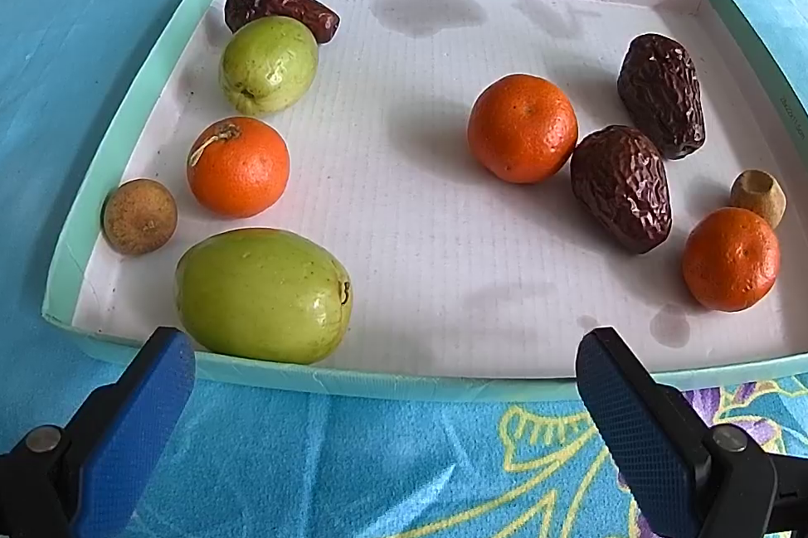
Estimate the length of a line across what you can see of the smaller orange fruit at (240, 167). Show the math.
Actual size ≈ 3.4 cm
Edges: (187, 167), (289, 167)
Apparent size = 289 − 187 = 102 px
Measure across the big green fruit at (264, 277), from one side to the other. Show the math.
Actual size ≈ 3.5 cm
Edges: (256, 358), (269, 228)
Apparent size = √((269 − 256)² + (358 − 228)²) = 131 px
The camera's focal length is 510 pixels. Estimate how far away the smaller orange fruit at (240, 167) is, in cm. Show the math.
Depth = focal length × actual size / apparent size = 510 × 3.4 / 102 = 17.0 cm
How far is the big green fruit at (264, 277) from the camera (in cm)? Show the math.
Depth = focal length × actual size / apparent size = 510 × 3.5 / 131 = 13.6 cm
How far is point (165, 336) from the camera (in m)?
0.10
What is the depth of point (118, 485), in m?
0.07
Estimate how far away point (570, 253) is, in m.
0.17
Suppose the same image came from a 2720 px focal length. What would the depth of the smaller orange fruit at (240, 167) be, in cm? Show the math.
Depth = focal length × actual size / apparent size = 2720 × 3.4 / 102 = 90.7 cm
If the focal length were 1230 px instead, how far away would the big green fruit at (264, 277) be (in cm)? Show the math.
Depth = focal length × actual size / apparent size = 1230 × 3.5 / 131 = 32.9 cm
